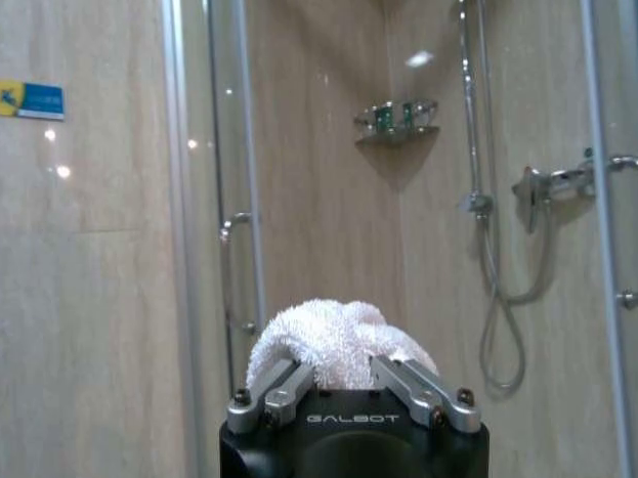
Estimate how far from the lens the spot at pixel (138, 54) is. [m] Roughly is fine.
around 0.92 metres
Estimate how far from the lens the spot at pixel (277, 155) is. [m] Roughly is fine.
around 1.10 metres
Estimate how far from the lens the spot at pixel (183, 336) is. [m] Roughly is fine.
around 0.89 metres
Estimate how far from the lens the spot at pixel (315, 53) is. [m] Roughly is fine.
around 1.21 metres
